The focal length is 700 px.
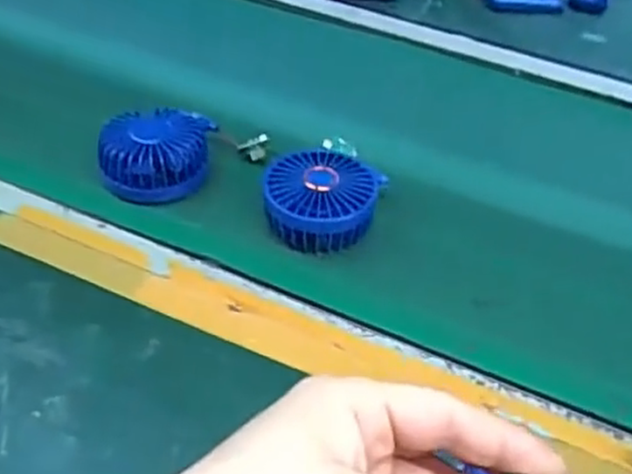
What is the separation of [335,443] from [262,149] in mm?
413

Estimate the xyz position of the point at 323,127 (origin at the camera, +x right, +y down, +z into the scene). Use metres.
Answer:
(0.009, -0.118, 0.749)

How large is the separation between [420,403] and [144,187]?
0.38 meters

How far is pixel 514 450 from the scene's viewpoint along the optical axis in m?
0.24

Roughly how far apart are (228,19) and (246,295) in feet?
1.49

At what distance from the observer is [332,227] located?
1.695 feet

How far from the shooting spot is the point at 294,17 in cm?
81.5

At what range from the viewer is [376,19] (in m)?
0.79

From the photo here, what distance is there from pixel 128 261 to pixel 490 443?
33.6 centimetres

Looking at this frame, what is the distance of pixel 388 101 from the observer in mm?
819

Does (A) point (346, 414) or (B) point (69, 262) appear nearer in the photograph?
(A) point (346, 414)

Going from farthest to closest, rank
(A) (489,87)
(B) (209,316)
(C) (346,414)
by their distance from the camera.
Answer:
(A) (489,87) → (B) (209,316) → (C) (346,414)

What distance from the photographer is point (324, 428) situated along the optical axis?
0.721 feet

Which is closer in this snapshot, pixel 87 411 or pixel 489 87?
pixel 87 411

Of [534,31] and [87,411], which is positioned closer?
[87,411]

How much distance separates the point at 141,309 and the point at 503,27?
53.5 cm

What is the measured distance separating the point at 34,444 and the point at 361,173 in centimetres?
29.3

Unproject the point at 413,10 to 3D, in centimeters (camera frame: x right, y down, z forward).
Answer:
(11.1, -26.0, 79.7)

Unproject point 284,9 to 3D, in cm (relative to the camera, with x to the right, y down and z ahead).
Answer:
(-3.6, -26.4, 81.1)

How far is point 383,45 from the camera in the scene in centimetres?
79.9

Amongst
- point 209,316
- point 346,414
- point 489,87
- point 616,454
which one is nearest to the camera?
point 346,414

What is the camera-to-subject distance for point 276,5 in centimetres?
81.1

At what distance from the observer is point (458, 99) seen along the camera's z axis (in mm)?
787
